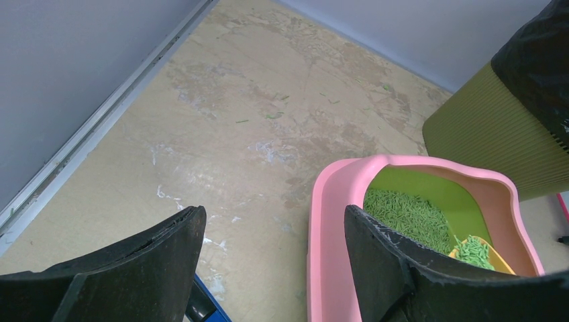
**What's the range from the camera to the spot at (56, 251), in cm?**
32.8 cm

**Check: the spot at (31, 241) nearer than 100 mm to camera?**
no

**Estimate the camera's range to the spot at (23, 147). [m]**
0.347 m

